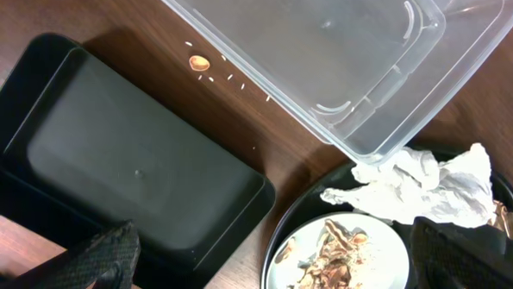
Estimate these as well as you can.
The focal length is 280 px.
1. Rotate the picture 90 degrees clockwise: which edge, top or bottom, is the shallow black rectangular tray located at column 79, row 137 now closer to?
top
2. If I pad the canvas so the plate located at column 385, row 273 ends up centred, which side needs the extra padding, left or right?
right
